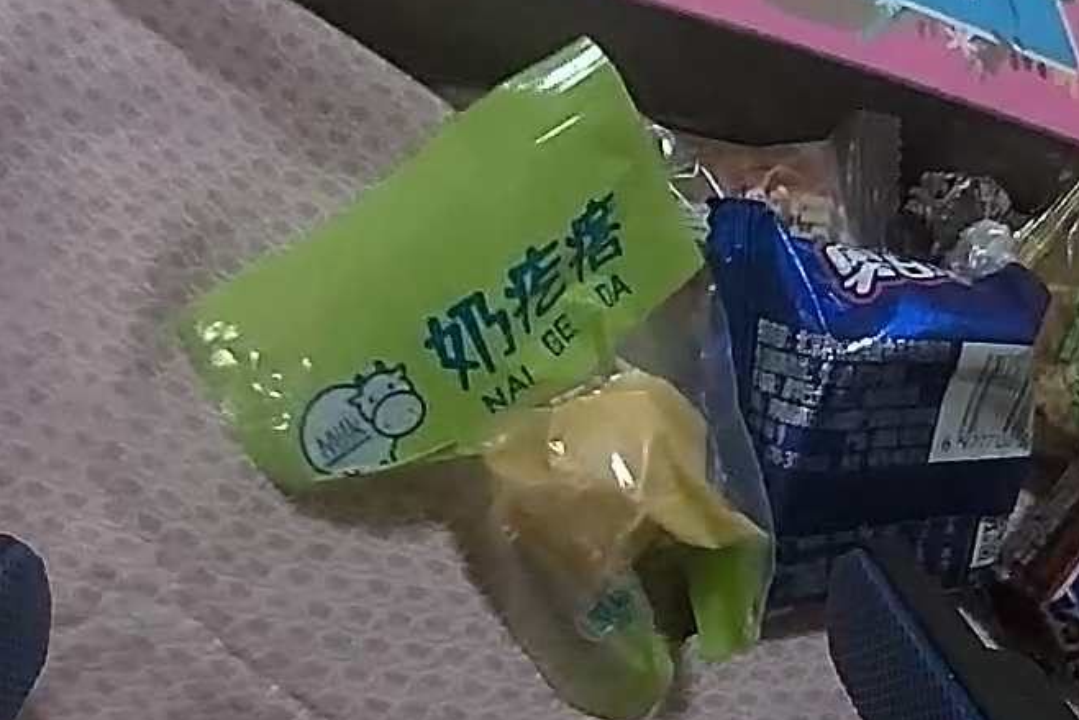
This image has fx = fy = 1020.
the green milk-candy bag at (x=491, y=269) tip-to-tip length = 7.7cm
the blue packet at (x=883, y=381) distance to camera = 14.4cm
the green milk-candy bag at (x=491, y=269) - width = 3.9cm
